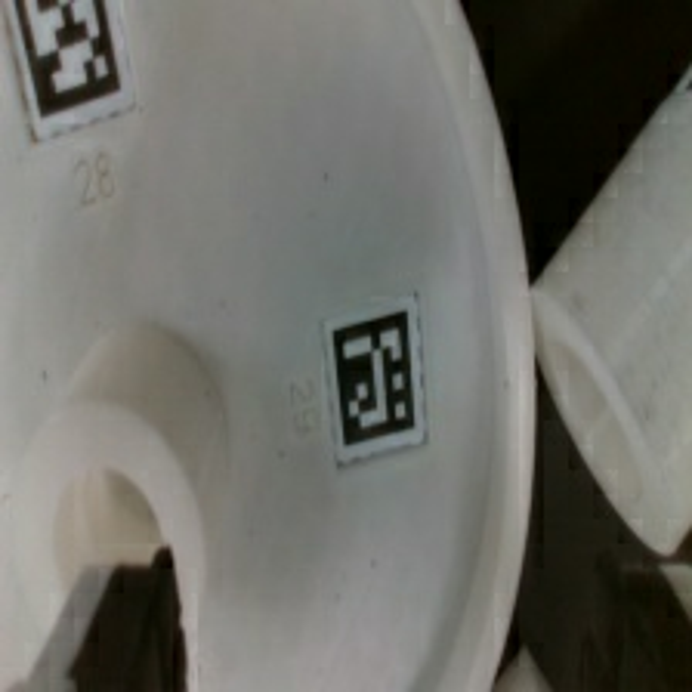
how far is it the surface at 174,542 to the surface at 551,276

9.0 centimetres

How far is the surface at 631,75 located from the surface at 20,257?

15.4 centimetres

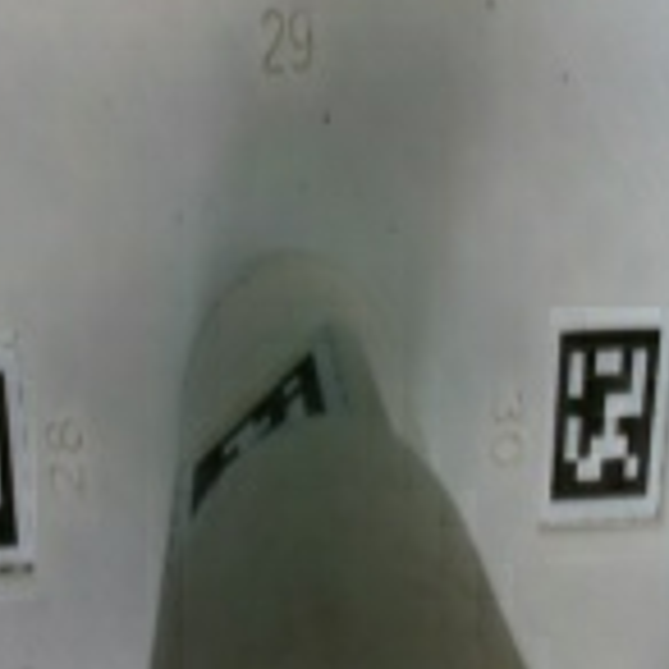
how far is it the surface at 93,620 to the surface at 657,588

11.3 centimetres

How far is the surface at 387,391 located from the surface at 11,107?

7.2 centimetres

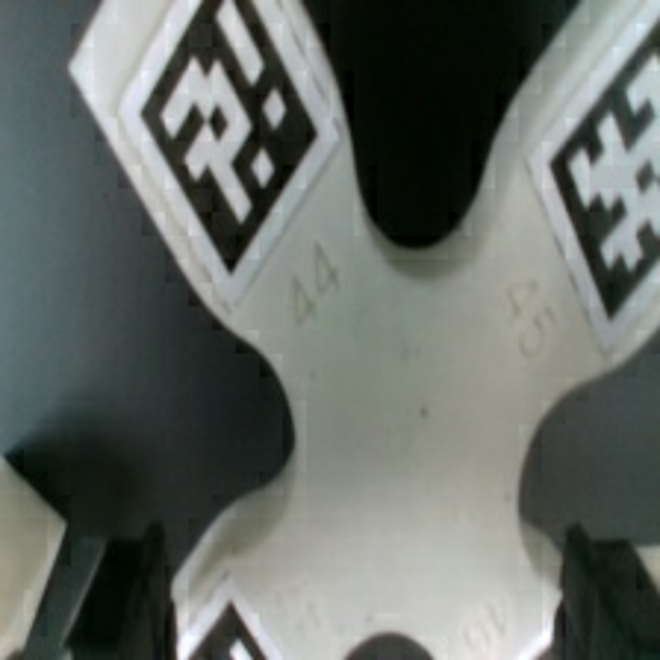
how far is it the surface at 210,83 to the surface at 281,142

1.2 centimetres

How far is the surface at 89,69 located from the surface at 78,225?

5.5 centimetres

